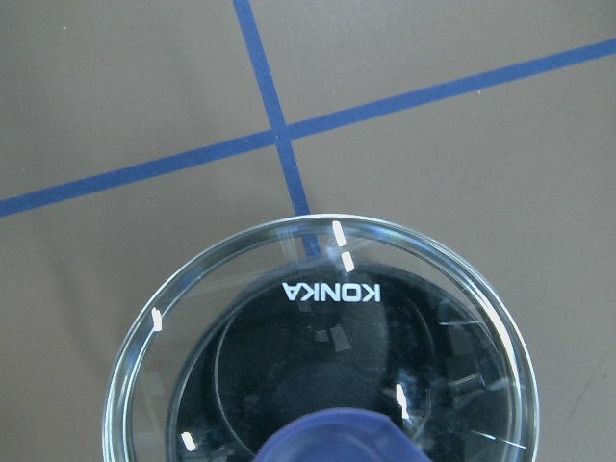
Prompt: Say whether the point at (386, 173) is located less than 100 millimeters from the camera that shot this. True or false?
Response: False

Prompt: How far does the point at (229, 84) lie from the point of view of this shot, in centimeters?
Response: Depth: 29.2 centimeters.

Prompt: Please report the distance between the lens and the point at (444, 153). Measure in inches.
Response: Looks like 12.0 inches.

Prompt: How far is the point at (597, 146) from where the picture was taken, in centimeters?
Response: About 31.4 centimeters from the camera.

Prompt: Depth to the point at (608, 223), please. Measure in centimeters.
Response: The depth is 31.8 centimeters.

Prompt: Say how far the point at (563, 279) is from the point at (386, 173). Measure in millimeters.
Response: Approximately 149 millimeters.

